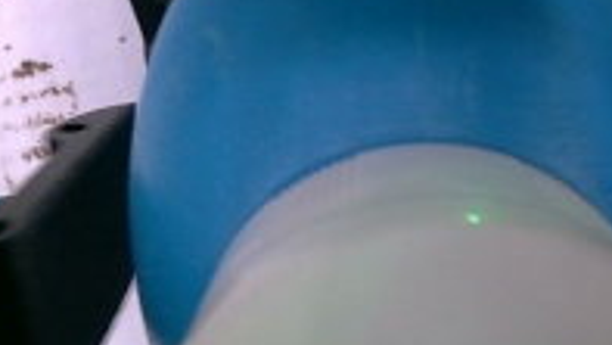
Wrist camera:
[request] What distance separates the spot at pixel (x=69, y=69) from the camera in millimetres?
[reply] About 273 millimetres
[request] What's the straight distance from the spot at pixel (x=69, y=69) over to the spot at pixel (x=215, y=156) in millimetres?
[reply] About 215 millimetres
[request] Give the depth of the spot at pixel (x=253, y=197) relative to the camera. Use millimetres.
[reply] About 76 millimetres
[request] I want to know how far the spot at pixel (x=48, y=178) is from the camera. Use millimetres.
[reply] About 87 millimetres
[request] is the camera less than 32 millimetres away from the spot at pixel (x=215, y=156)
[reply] Nope
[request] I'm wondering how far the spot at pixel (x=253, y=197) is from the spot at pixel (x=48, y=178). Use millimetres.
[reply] About 29 millimetres
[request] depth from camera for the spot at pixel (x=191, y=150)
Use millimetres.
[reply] About 81 millimetres
